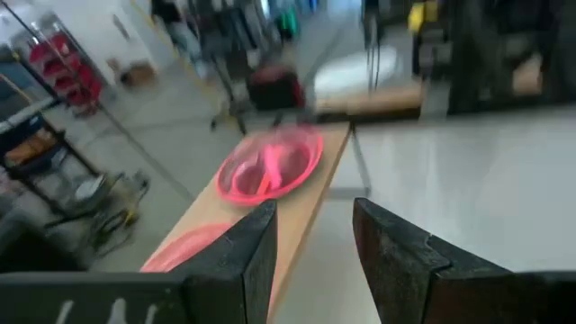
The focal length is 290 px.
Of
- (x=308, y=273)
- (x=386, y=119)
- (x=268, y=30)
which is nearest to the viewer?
(x=308, y=273)

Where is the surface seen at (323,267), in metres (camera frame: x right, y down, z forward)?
(0.050, 0.154, 0.434)

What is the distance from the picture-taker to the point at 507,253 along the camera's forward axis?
13.96 inches

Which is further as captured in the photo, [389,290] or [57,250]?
[57,250]

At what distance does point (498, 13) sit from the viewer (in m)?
0.289

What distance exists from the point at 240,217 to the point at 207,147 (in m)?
2.453

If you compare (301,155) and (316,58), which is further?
(316,58)

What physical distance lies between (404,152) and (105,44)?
5.792m

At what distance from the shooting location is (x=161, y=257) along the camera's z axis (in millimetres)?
353

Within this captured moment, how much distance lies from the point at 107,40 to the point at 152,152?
3112 millimetres

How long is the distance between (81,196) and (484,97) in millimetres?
2957

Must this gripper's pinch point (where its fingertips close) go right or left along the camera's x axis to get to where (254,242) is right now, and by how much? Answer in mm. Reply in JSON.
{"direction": "left", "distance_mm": 19}

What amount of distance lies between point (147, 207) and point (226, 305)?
8.334 ft

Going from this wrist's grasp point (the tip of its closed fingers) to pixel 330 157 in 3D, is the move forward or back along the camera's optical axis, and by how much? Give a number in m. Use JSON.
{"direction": "forward", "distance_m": 0.279}

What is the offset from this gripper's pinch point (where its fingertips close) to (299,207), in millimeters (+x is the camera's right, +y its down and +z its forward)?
(0, 30, 227)

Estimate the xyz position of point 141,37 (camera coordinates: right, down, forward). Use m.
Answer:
(-2.588, -2.218, 5.028)

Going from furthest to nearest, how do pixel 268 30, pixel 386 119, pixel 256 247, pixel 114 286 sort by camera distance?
pixel 268 30
pixel 386 119
pixel 256 247
pixel 114 286

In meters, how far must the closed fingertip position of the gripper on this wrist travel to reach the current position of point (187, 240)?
0.286

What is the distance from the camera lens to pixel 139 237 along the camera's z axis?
2051 mm

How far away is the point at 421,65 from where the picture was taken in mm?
318

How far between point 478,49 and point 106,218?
279.7cm

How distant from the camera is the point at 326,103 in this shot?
0.811 m

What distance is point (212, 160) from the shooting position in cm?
247.0

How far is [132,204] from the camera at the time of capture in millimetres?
2413

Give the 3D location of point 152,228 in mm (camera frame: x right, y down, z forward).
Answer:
(-982, 453, 2066)

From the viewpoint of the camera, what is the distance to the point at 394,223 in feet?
0.264

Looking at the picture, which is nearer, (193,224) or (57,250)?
(193,224)
